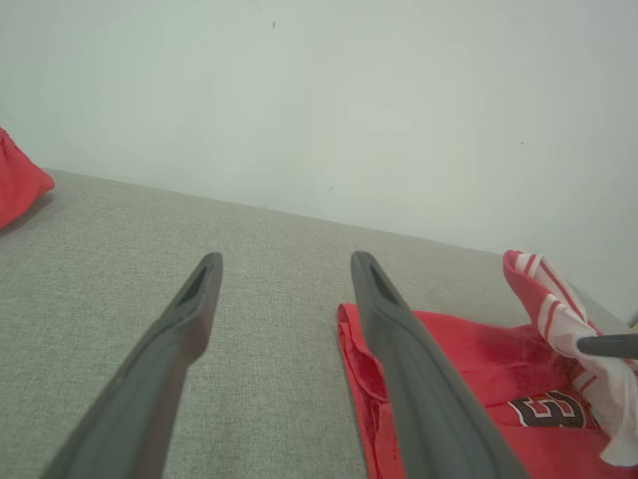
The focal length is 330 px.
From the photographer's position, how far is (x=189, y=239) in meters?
0.319

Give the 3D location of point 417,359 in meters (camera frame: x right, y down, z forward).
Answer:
(0.021, 0.026, 0.071)

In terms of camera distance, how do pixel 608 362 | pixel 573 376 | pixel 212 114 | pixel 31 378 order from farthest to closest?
pixel 212 114 > pixel 573 376 > pixel 608 362 > pixel 31 378

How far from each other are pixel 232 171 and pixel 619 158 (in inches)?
34.99

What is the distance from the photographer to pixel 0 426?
0.135 meters

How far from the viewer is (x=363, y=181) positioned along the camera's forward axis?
2.268 ft

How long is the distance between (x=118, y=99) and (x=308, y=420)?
0.579m

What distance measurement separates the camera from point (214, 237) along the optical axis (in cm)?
33.6

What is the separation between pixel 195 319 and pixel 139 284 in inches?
7.93

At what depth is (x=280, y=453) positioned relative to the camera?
17.7 centimetres

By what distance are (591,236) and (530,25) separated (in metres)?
0.587

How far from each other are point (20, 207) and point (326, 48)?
0.506m

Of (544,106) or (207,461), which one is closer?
(207,461)

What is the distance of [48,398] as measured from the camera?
153mm

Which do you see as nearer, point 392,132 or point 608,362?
point 608,362

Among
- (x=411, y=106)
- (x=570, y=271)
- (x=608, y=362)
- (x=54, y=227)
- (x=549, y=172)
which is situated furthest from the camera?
(x=570, y=271)

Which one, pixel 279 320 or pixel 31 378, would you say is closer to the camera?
pixel 31 378

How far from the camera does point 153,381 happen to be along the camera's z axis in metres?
0.060

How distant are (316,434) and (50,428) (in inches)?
5.82

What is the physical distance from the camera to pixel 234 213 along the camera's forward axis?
16.54 inches

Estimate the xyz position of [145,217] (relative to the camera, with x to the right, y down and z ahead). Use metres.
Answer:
(-0.188, -0.024, 0.333)

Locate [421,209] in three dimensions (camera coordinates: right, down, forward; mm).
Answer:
(230, -68, 755)

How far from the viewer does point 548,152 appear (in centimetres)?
75.6
